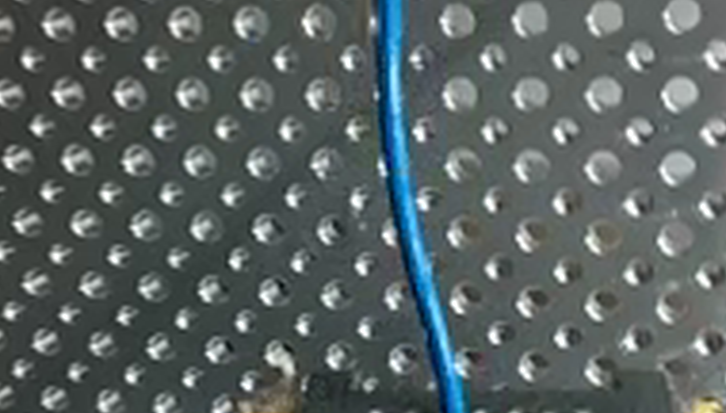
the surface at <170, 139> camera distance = 13.8 in.
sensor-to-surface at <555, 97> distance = 12.3 in.
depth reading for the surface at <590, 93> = 12.2 in.
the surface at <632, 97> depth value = 12.1 in.
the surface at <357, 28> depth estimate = 12.8 in.
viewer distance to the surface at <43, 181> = 14.5 in.
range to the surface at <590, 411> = 4.7 in.
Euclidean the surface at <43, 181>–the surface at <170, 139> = 1.8 in.
